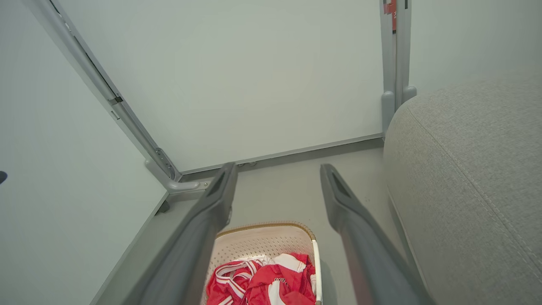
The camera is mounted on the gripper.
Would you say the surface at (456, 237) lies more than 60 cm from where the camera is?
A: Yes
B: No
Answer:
B
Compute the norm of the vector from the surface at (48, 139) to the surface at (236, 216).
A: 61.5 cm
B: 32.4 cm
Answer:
A
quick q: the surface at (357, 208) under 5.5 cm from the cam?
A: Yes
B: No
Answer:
B
